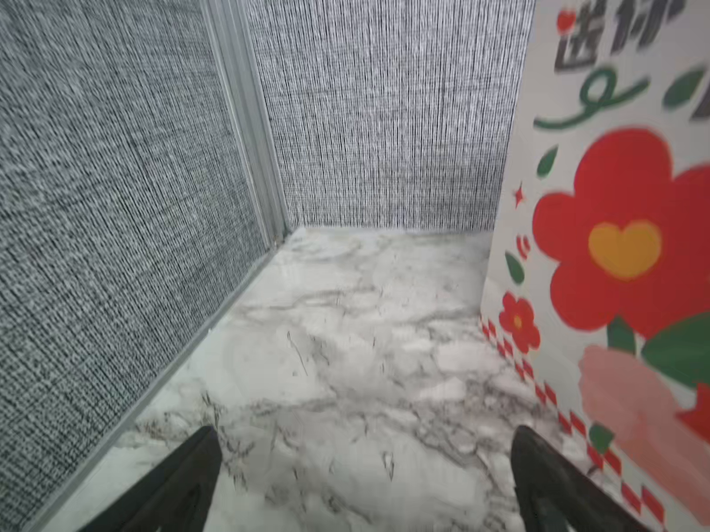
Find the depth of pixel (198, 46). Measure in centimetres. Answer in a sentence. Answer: It's roughly 39.5 cm from the lens.
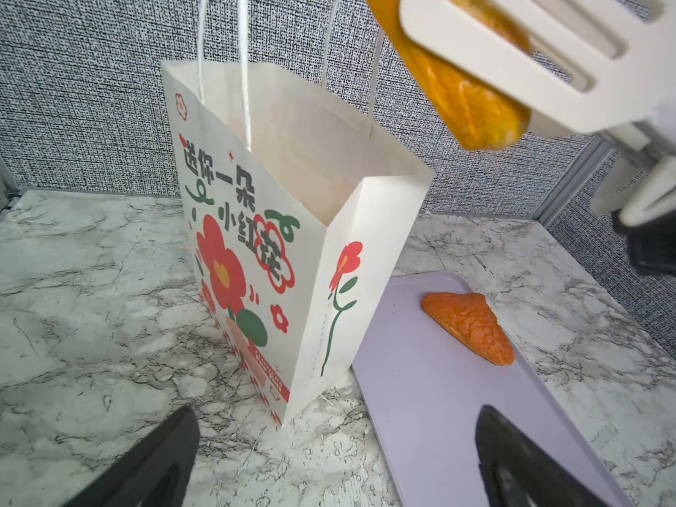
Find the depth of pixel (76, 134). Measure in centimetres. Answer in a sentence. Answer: It's roughly 45.6 cm from the lens.
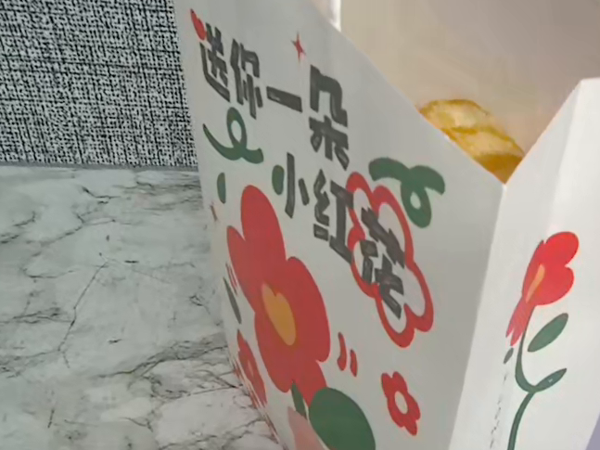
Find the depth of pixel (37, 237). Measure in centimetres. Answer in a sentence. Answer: It's roughly 53.8 cm from the lens.
